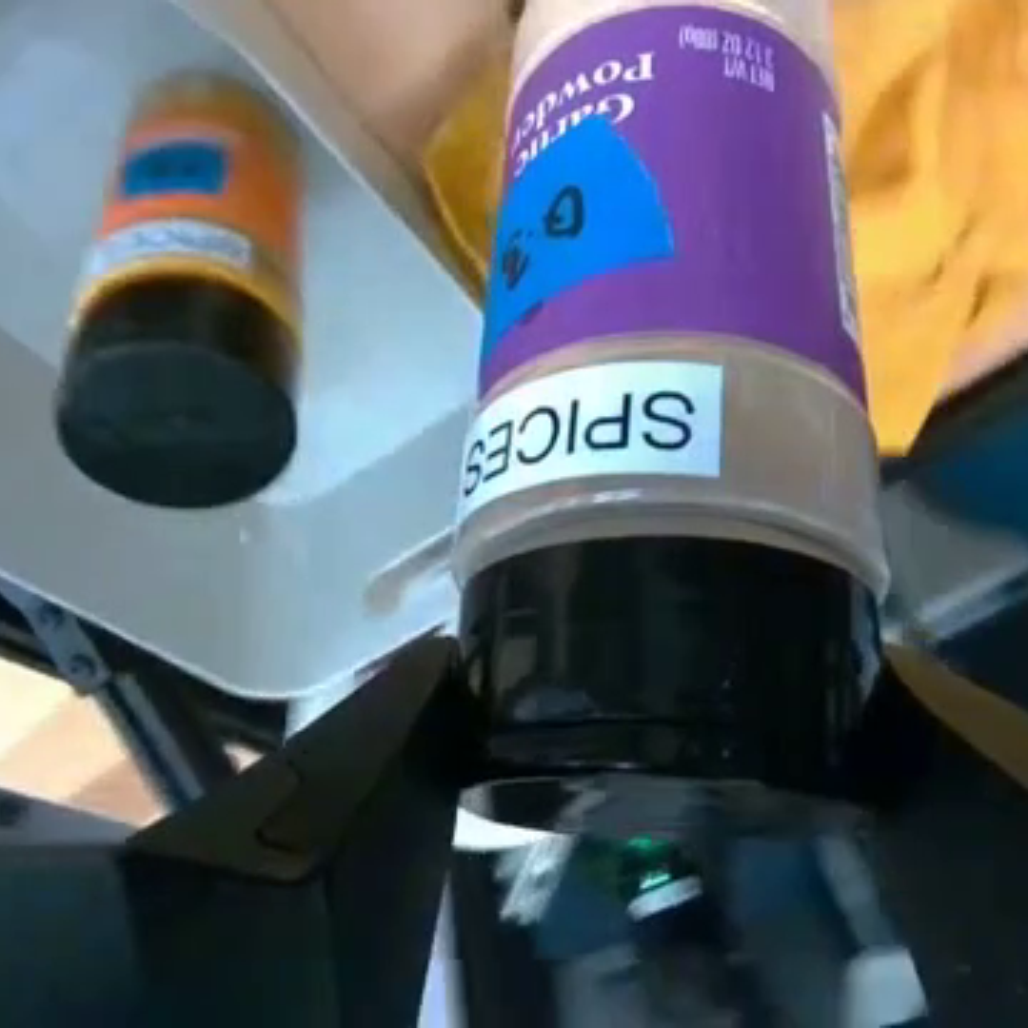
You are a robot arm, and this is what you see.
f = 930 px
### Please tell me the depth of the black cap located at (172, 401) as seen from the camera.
It's 6.9 inches away.

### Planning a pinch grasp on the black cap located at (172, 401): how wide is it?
About 1.6 inches, judging by the image.

